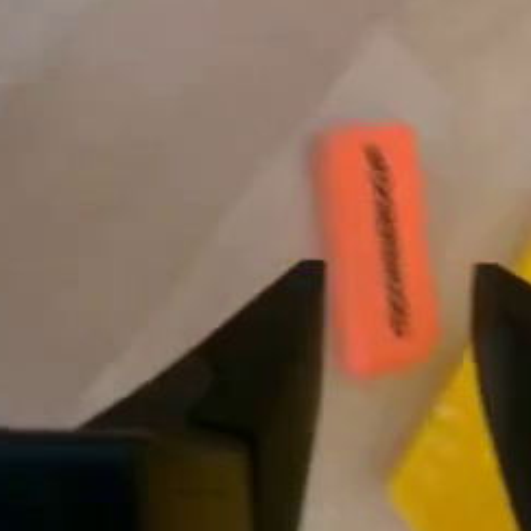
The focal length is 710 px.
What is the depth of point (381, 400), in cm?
16.9
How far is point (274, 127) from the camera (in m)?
0.16
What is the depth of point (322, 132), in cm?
16.3
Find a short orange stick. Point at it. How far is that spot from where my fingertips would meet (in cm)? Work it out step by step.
Where the fingertips would meet: pixel (395, 293), depth ≈ 11.0 cm
Short orange stick: pixel (374, 250), depth ≈ 15.9 cm
Ahead = object depth - fingertip depth = 15.9 - 11.0 = 4.9 cm
Right of the fingertips ≈ 0.0 cm
Down from the fingertips ≈ -0.1 cm
Total distance = √(ahead² + right² + down²) = √(4.9² + 0.0² + (-0.1)²) = 4.9 cm
